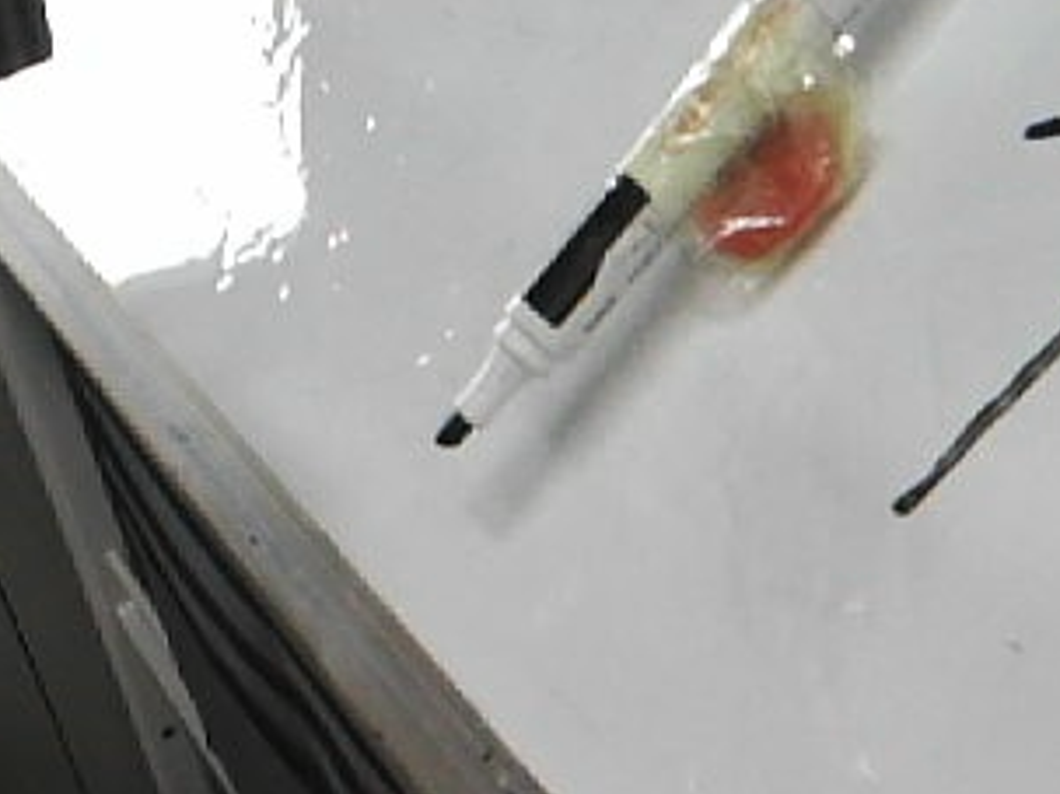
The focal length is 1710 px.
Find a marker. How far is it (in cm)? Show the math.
Location: (785, 36)
Opposite edges: (678, 92), (748, 149)
Apparent span = √((748 - 678)² + (149 - 92)²) = 90 px
Physical span ≈ 1.7 cm
Depth = focal length · physical span / apparent span = 1710 · 1.7 / 90 = 32.3 cm
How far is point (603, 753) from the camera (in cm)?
29.6
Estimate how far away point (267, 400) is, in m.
0.408
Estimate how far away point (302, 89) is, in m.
0.447
